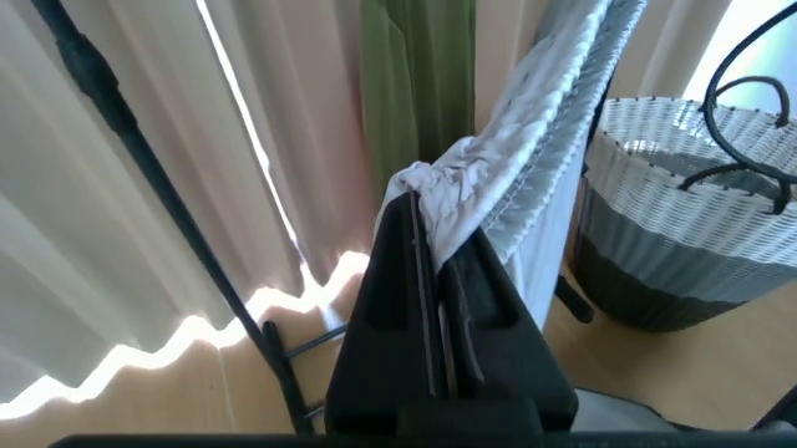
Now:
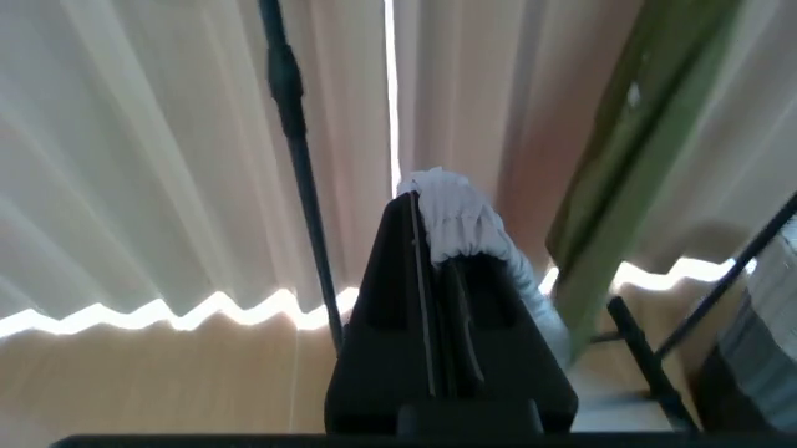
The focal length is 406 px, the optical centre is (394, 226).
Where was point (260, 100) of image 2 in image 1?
[87, 118]
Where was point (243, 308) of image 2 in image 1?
[151, 351]
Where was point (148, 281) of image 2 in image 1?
[24, 361]
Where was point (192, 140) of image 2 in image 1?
[18, 182]
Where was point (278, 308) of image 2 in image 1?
[190, 336]
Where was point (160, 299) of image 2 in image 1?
[45, 376]
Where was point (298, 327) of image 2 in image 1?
[218, 347]
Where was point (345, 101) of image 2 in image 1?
[184, 99]
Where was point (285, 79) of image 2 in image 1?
[86, 67]
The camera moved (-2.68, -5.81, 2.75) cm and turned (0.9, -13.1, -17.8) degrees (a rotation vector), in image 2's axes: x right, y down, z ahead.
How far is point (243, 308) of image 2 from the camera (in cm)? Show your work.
Same point in image 1: (151, 351)
Lens distortion: small
Corrected for the turn = (151, 351) rotated by (-0.9, 13.1, 17.8) degrees = (238, 285)
Parallax in y = 285 - 308 = -23 px
Pixels from centre = 285 - 226 = 59 px
Depth = (focal length * move down - pixels from centre * move ahead) / parallax = (406 * (-5.81) - 59 * 2.75) / (-23) = (-2358.86 - 162.25) / (-23) = -2521.11 / (-23) = 109.6 cm
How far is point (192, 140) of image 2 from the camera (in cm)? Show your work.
Same point in image 1: (18, 182)
Lens distortion: small
Corrected for the turn = (18, 182) rotated by (-0.9, 13.1, 17.8) degrees = (186, 112)
Parallax in y = 112 - 140 = -28 px
Pixels from centre = 112 - 226 = -114 px
Depth = (focal length * move down - pixels from centre * move ahead) / parallax = (406 * (-5.81) - (-114) * 2.75) / (-28) = (-2358.86 - (-313.5)) / (-28) = -2045.36 / (-28) = 73.0 cm
